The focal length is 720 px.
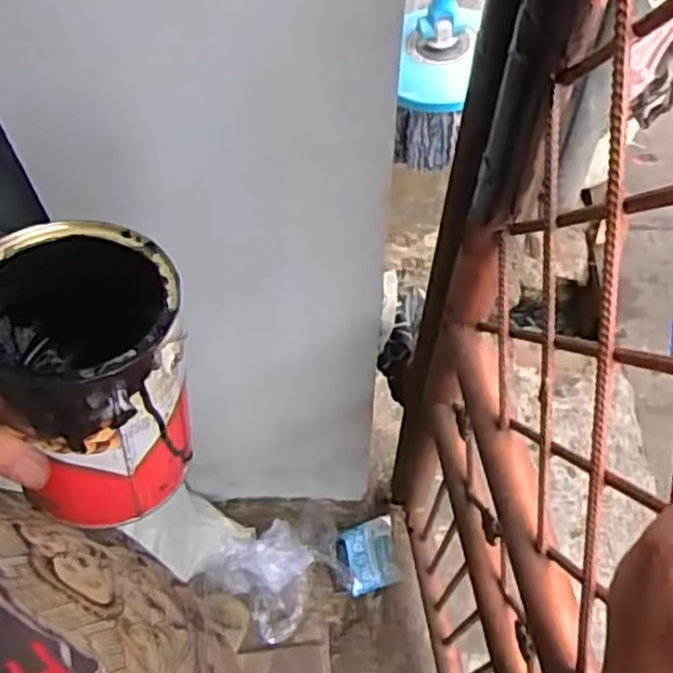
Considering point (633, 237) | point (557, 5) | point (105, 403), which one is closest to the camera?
point (105, 403)

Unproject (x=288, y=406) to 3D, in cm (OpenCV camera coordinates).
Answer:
(-7.2, 10.4, 107.3)

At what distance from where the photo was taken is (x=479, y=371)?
2.494 ft

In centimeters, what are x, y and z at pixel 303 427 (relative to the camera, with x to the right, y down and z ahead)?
(-5.3, 14.3, 113.6)

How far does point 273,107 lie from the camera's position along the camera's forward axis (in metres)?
0.63

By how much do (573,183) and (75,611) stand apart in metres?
1.86

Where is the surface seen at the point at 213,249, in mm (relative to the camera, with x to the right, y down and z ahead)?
(-129, -91, 748)

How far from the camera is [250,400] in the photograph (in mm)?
1055

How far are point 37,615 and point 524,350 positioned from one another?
1562 mm

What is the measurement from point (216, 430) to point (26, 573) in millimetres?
807

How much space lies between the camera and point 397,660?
133.5cm

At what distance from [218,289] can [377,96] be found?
296 millimetres

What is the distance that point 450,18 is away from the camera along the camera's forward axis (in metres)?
0.75

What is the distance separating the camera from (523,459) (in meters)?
0.71

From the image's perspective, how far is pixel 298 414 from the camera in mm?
1098

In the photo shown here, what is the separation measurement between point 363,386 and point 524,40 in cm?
60.7

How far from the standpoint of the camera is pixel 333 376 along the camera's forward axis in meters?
1.00

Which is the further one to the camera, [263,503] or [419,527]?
[263,503]

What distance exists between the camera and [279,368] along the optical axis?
3.211 ft

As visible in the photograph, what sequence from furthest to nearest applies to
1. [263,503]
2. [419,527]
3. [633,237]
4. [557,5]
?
[633,237] > [263,503] > [419,527] > [557,5]

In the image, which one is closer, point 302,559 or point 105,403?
point 105,403

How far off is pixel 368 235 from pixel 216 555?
80.8 centimetres

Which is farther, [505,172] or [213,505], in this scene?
[213,505]
